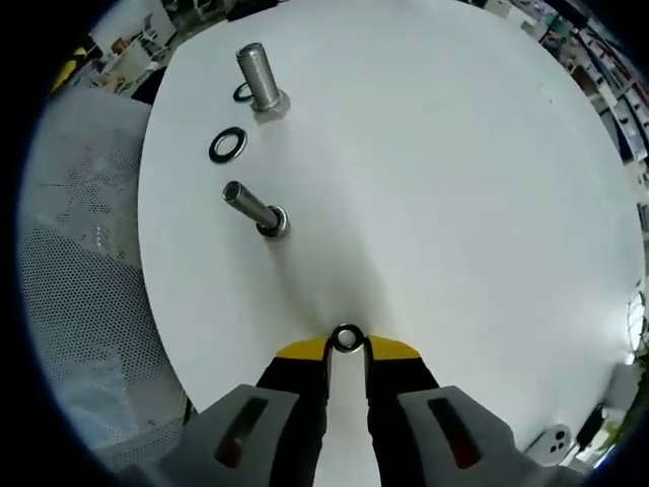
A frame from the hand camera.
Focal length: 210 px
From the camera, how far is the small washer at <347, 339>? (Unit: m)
about 0.122 meters
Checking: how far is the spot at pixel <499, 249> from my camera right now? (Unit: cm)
about 12.9 centimeters
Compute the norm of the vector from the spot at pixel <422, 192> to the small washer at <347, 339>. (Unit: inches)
about 4.2 inches
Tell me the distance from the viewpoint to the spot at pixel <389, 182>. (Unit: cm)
about 13.8 centimeters
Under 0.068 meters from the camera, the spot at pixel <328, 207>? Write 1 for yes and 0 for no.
0
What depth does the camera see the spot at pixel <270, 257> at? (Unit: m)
about 0.132 meters
